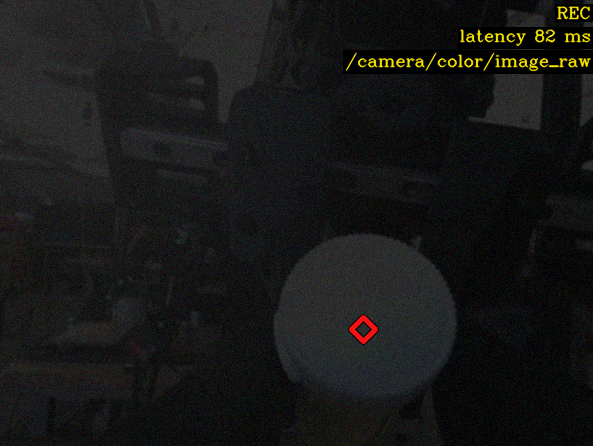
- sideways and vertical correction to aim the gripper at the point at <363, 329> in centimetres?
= 0.3 to the left, 1.4 up
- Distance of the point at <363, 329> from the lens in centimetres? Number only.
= 8.4
